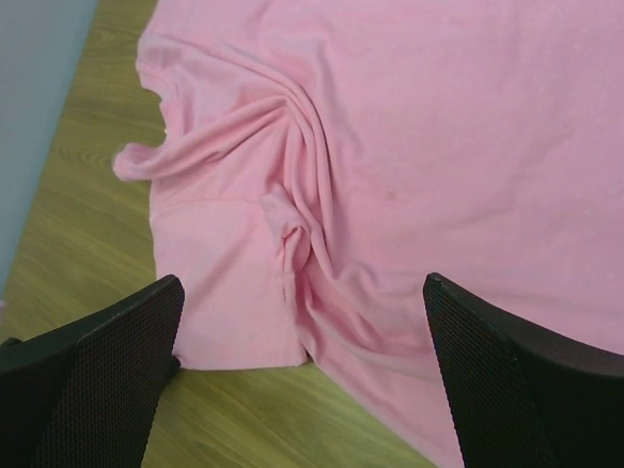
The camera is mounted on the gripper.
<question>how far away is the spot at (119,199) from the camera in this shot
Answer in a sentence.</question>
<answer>From the lens, the spot at (119,199) is about 19.3 inches away.</answer>
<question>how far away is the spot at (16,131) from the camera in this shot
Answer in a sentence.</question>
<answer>From the lens, the spot at (16,131) is about 23.7 inches away.</answer>
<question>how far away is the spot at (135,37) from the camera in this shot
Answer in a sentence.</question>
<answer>From the lens, the spot at (135,37) is about 20.7 inches away.</answer>
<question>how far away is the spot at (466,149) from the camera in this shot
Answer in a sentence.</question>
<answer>From the lens, the spot at (466,149) is about 11.4 inches away.</answer>
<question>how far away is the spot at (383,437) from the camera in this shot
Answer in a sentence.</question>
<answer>From the lens, the spot at (383,437) is about 11.5 inches away.</answer>
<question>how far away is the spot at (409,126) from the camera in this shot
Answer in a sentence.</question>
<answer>From the lens, the spot at (409,126) is about 12.4 inches away.</answer>
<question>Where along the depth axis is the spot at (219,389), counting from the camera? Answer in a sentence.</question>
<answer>From the look of it, the spot at (219,389) is 14.7 inches from the camera.</answer>
